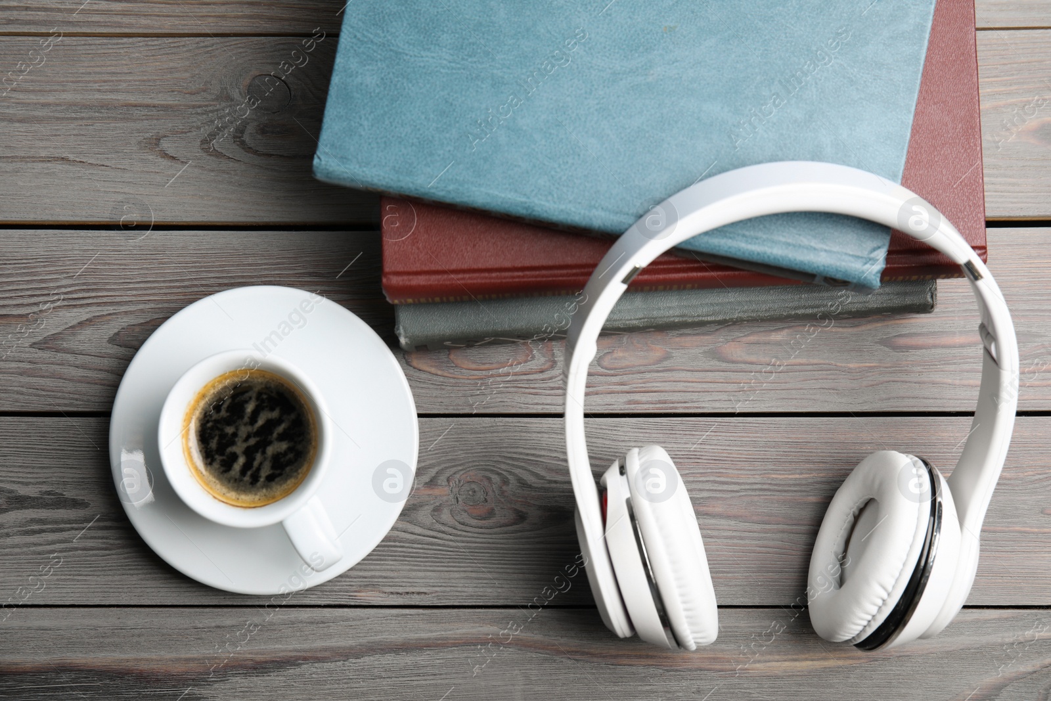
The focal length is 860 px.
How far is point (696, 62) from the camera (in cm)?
34.4
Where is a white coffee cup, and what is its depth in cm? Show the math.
Position in the image: (282, 510)
Edge pixels: (185, 373), (332, 562)
Apparent size = √((332 - 185)² + (562 - 373)²) = 239 px
Physical size ≈ 9.0 cm
Distance = focal length · physical size / apparent size = 860 · 9.0 / 239 = 32.4 cm
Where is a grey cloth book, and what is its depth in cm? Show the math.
Position in the image: (646, 313)
Edge pixels: (394, 326), (937, 296)
Apparent size = √((937 - 394)² + (326 - 296)²) = 544 px
Physical size ≈ 23.1 cm
Distance = focal length · physical size / apparent size = 860 · 23.1 / 544 = 36.5 cm
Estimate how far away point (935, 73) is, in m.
0.360
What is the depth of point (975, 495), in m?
0.332
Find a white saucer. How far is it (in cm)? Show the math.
Position in the image: (349, 405)
Edge pixels: (134, 527), (391, 354)
Apparent size = √((391 - 134)² + (527 - 354)²) = 310 px
Physical size ≈ 13.0 cm
Distance = focal length · physical size / apparent size = 860 · 13.0 / 310 = 36.1 cm
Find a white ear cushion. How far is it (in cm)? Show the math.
Position in the image: (674, 546)
Edge pixels: (646, 446), (701, 643)
Apparent size = √((701 - 646)² + (643 - 446)²) = 205 px
Physical size ≈ 7.7 cm
Distance = focal length · physical size / apparent size = 860 · 7.7 / 205 = 32.3 cm
